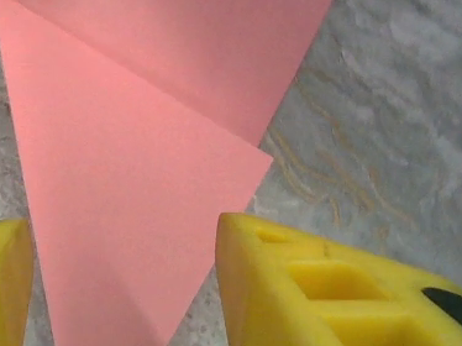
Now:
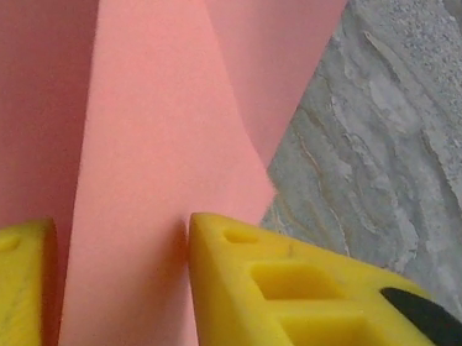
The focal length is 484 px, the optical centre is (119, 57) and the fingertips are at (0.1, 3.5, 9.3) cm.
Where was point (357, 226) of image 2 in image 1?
[384, 163]
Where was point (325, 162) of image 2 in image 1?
[340, 112]
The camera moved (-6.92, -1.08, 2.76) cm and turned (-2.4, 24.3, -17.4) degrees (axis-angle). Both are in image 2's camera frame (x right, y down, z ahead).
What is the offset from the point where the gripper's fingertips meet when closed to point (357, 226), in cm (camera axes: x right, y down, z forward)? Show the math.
In image 1: (384, 163)
Lens distortion: small
Without the rotation = (384, 163) rotated by (2.4, -24.3, 17.4) degrees = (123, 168)
Shift in x = 123 - 357 = -234 px
Pixels from centre = 123 - 119 = 4 px
Depth = (focal length · move right - pixels from centre · move ahead) / shift = (484 · (-6.92) - 4 · 2.76) / (-234) = (-3349.28 - 11.04) / (-234) = -3360.32 / (-234) = 14.4 cm
Right of the camera = (x - centre x) · depth / focal length = (357 - 119) · 14.4 / 484 = 7.1 cm
Down from the camera = (y - centre y) · depth / focal length = (226 - 57) · 14.4 / 484 = 5.0 cm
Offset = (right, down, depth) - fingertips = (7.1, 5.0, 14.4) - (0.1, 3.5, 9.3) = (7.0, 1.5, 5.1) cm
Would the fingertips close on that exact spot? no
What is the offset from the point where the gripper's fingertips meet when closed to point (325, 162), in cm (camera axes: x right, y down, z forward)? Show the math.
In image 1: (340, 112)
Lens distortion: small
Without the rotation = (340, 112) rotated by (2.4, -24.3, 17.4) degrees = (103, 116)
Shift in x = 103 - 325 = -222 px
Pixels from centre = 103 - 119 = -16 px
Depth = (focal length · move right - pixels from centre · move ahead) / shift = (484 · (-6.92) - (-16) · 2.76) / (-222) = (-3349.28 - (-44.16)) / (-222) = -3305.12 / (-222) = 14.9 cm
Right of the camera = (x - centre x) · depth / focal length = (325 - 119) · 14.9 / 484 = 6.3 cm
Down from the camera = (y - centre y) · depth / focal length = (162 - 57) · 14.9 / 484 = 3.2 cm
Offset = (right, down, depth) - fingertips = (6.3, 3.2, 14.9) - (0.1, 3.5, 9.3) = (6.2, -0.3, 5.6) cm
Would the fingertips close on that exact spot? no
